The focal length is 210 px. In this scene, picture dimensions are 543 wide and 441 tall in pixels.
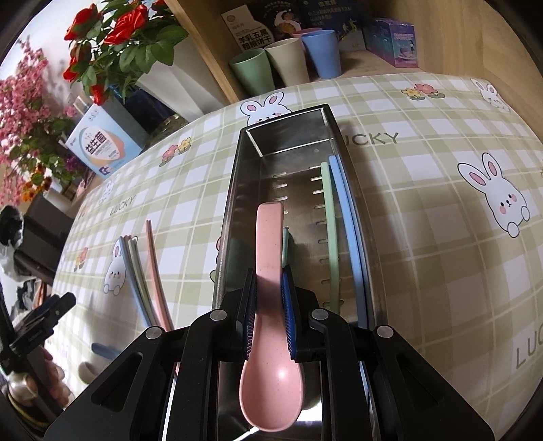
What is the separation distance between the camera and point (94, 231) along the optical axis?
1.150 ft

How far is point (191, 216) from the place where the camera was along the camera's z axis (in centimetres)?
22.7

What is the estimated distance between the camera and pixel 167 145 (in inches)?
14.87

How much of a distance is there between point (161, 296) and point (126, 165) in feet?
1.474

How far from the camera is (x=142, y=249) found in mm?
238

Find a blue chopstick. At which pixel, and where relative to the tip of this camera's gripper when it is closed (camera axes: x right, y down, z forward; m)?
(345, 223), offset (0.058, -0.038, 0.021)

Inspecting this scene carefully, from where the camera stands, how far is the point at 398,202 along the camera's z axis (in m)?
0.146

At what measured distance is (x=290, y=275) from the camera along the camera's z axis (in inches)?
4.24

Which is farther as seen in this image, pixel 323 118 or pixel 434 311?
pixel 323 118

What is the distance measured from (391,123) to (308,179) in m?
0.128

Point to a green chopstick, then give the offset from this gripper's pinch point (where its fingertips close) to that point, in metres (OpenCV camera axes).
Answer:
(329, 217), offset (0.047, -0.043, 0.031)

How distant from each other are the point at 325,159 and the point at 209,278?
0.516 ft

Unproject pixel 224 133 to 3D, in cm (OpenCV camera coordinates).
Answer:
(-6.8, -14.5, 30.2)

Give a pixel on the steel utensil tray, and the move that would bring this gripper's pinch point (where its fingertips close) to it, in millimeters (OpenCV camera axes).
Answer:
(237,189), offset (-25, -65, 35)

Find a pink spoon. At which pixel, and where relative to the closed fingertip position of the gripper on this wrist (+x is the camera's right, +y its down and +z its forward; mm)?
(267, 356), offset (-1, 32, -34)

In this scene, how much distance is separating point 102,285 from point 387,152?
41.6 cm

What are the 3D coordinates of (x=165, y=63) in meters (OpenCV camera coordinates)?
(-0.147, -0.234, 0.209)

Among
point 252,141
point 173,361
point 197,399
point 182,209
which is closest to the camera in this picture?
point 197,399

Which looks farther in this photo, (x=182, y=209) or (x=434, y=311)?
(x=182, y=209)

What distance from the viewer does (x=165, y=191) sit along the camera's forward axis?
282 mm

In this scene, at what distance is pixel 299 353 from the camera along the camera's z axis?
62 millimetres
